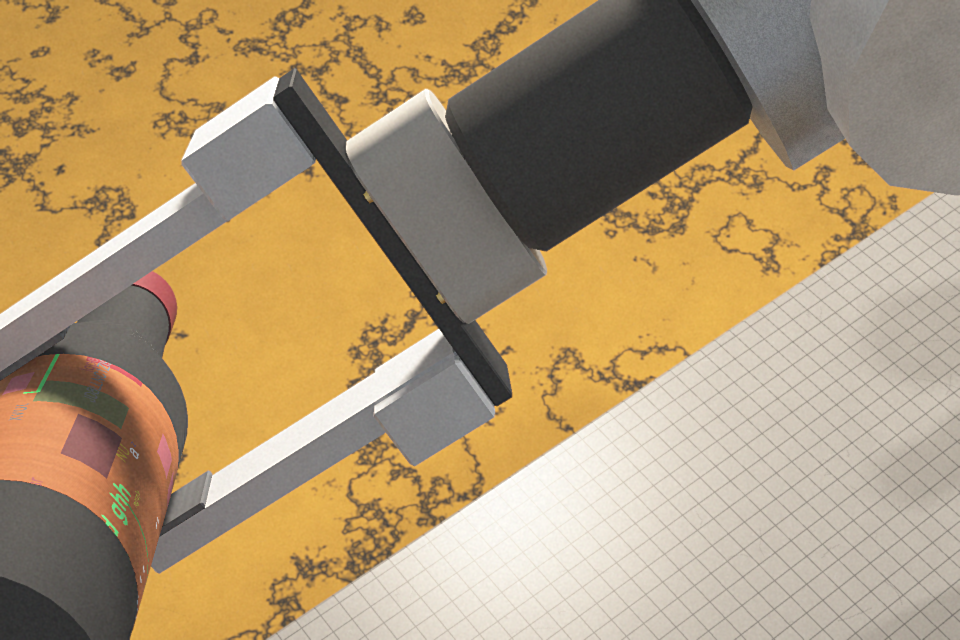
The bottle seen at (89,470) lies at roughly 0.367 meters from the camera.
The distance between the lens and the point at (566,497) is 0.846 meters.
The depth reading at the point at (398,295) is 1.781 meters.
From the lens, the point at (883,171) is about 0.375 meters away.
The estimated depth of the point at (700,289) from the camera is 1.783 meters.
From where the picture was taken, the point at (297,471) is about 0.425 meters away.
